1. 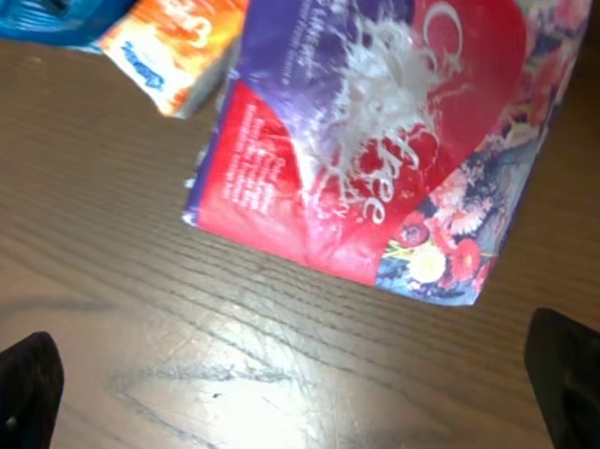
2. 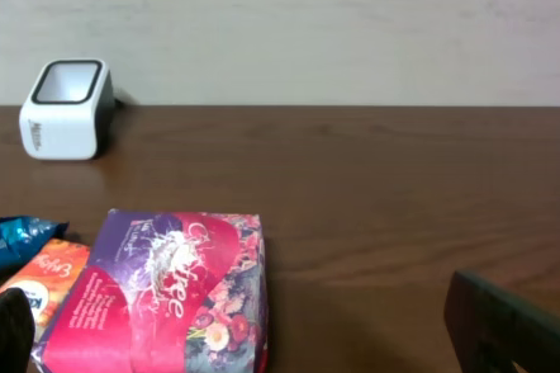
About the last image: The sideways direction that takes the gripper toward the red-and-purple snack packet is left.
